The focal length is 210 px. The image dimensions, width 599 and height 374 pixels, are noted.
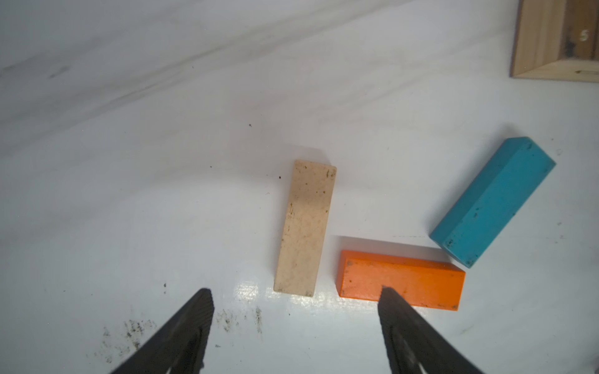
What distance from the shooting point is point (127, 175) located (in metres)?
0.15

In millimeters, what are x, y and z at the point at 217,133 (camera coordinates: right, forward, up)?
(-56, 150, 33)

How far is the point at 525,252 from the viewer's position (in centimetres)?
16.5

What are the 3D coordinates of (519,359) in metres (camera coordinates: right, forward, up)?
(0.185, 0.174, -0.138)

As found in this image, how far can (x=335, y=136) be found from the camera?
0.498 ft

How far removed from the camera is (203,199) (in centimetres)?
15.4

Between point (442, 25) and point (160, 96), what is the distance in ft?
0.66

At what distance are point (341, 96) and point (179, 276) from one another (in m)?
0.17

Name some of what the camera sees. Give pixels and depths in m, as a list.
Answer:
- orange block [401, 280]: 0.151 m
- teal block [493, 201]: 0.146 m
- pale wooden block [304, 228]: 0.144 m

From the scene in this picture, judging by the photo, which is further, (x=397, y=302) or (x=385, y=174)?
(x=385, y=174)

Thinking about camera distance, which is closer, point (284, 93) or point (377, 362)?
point (284, 93)

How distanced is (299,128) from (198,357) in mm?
129

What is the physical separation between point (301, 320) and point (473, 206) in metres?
0.15

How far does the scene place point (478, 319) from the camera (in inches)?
6.68

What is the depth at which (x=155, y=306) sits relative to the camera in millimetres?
162

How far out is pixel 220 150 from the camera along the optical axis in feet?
0.49

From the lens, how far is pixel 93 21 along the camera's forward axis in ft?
0.46

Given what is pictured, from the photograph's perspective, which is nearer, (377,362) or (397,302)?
(397,302)
